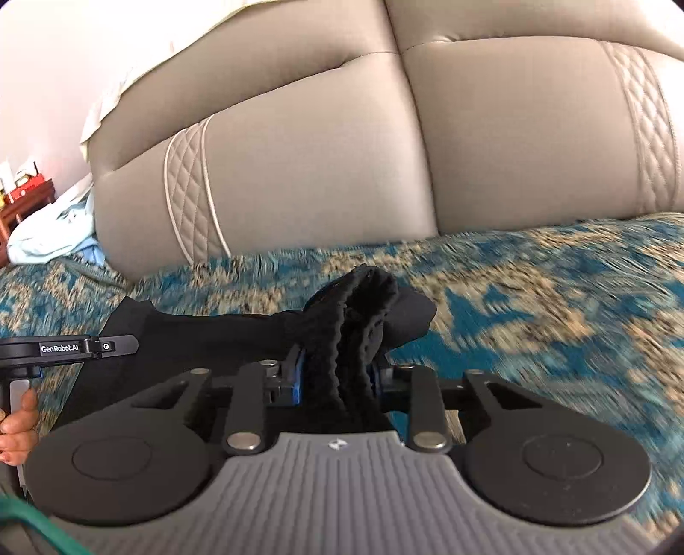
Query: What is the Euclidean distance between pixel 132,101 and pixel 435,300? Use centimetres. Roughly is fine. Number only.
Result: 61
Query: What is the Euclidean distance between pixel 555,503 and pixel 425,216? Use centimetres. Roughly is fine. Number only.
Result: 38
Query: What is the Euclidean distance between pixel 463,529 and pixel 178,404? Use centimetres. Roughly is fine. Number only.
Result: 7
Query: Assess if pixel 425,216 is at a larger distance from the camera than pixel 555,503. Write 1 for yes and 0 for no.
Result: 1
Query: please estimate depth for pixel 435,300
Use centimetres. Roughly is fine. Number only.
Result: 24
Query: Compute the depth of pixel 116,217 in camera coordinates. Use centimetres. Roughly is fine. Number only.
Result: 51
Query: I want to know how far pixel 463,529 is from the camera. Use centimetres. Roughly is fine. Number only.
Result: 3
